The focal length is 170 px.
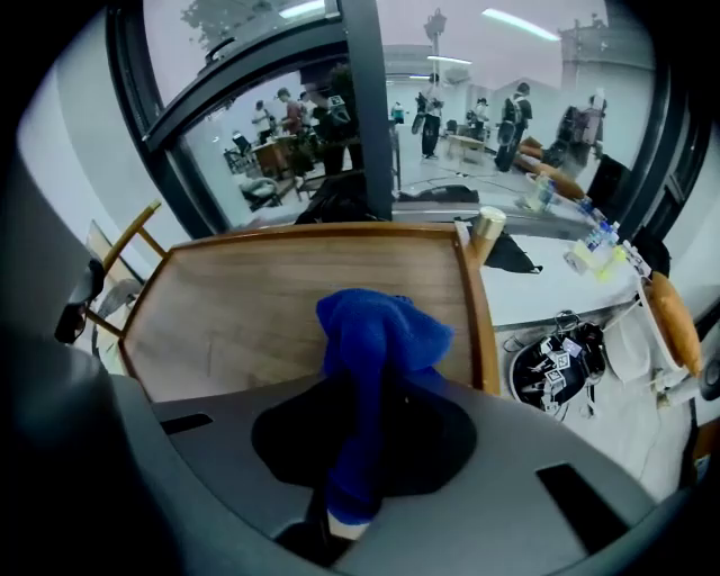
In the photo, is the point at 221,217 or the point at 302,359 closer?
the point at 302,359

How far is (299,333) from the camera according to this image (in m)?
0.138

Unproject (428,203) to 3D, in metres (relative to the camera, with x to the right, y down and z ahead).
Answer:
(0.265, -0.371, 0.691)

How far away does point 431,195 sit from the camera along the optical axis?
71.6cm

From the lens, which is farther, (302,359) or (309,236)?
(309,236)

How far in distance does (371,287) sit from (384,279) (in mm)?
14

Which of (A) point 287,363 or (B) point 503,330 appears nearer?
(A) point 287,363

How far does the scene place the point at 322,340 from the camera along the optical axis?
13.1cm

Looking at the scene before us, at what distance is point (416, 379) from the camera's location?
0.273 feet

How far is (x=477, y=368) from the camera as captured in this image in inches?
3.67

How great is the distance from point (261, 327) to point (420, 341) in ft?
0.470

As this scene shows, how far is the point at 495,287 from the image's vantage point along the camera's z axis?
49.3 centimetres

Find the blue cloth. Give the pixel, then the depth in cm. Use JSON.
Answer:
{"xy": [377, 332], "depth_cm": 9.6}

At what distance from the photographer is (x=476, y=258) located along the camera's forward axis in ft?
0.452

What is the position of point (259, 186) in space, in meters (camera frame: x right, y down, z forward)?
(-0.880, -0.806, 1.114)

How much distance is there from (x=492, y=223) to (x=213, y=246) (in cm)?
42.7

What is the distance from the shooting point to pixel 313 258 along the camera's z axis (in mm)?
188

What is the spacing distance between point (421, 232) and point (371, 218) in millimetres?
375
